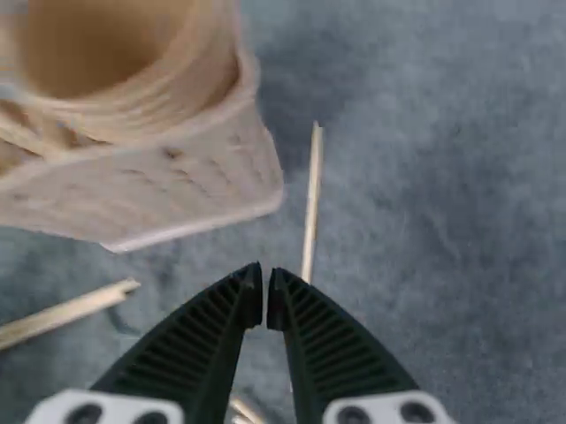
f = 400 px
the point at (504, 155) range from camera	284 mm
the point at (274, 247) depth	284 mm
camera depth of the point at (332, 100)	305 mm
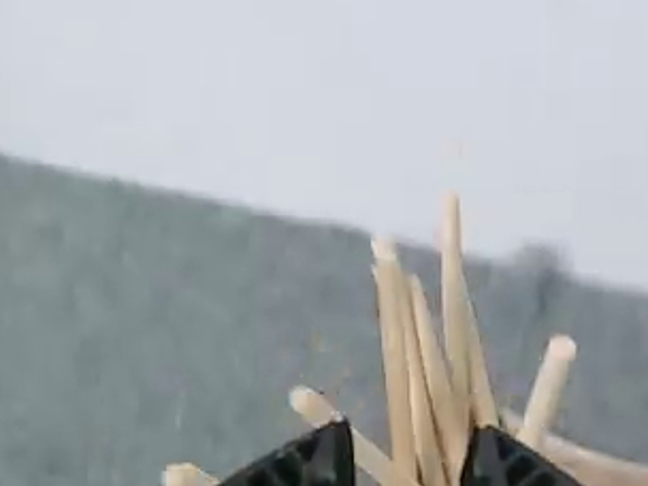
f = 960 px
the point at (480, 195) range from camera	507 mm
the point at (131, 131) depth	596 mm
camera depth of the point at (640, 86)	422 mm
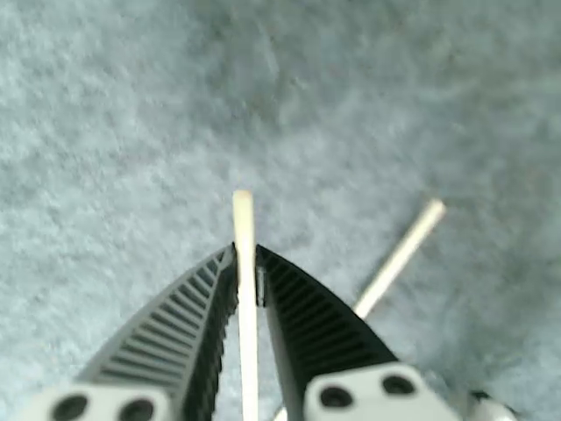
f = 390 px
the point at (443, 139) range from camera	146 mm
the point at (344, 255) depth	175 mm
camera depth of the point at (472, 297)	196 mm
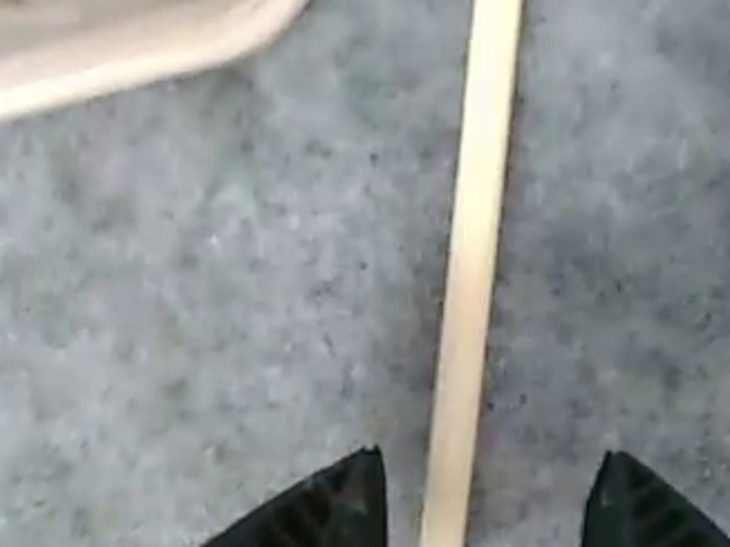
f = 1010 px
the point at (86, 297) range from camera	135 mm
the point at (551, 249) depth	127 mm
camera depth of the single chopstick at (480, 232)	127 mm
